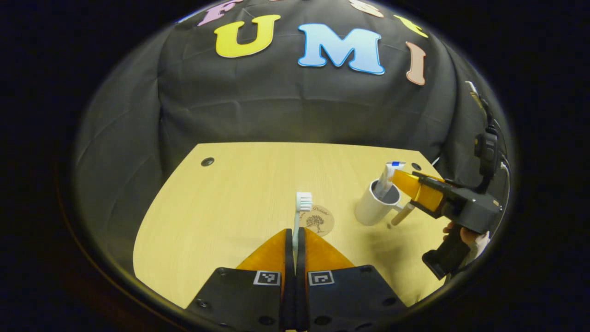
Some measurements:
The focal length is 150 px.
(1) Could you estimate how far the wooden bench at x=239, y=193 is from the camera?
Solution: Roughly 41 centimeters.
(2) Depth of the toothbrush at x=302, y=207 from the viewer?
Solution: Roughly 14 centimeters.
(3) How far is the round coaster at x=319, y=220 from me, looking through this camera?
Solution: Roughly 35 centimeters.
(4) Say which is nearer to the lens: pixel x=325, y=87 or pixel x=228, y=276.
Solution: Pixel x=228, y=276.
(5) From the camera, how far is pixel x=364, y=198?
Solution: Roughly 32 centimeters.
